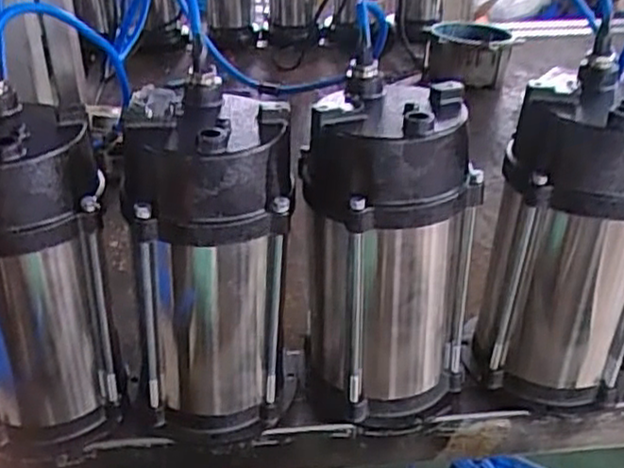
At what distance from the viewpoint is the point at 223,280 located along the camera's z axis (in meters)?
0.501

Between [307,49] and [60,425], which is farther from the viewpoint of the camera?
[307,49]

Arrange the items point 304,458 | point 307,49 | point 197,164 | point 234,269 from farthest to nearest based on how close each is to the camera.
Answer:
point 307,49, point 304,458, point 234,269, point 197,164

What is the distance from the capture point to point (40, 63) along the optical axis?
2.592 ft

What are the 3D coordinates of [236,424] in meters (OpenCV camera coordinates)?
(-0.061, 0.152, 0.572)

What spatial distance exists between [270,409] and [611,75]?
0.371 metres

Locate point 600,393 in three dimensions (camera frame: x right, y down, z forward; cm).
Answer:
(23.4, 13.0, 59.1)

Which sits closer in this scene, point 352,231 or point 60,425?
point 352,231

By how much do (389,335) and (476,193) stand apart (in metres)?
0.125

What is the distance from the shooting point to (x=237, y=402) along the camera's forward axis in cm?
56.7

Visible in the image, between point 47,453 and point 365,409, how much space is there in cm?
25.6

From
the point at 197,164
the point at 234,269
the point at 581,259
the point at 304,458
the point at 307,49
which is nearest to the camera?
the point at 197,164

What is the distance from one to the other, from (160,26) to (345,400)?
89.7 cm

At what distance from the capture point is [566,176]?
50.7 cm

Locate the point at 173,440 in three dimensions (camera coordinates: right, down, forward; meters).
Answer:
(-0.112, 0.166, 0.573)

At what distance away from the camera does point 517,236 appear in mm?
560

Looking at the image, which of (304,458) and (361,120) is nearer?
(361,120)

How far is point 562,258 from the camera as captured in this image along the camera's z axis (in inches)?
21.75

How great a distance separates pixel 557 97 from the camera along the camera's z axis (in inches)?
20.79

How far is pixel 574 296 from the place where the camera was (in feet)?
1.867

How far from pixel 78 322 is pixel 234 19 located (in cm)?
84.7

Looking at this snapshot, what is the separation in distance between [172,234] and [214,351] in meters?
0.121

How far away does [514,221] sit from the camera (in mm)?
572
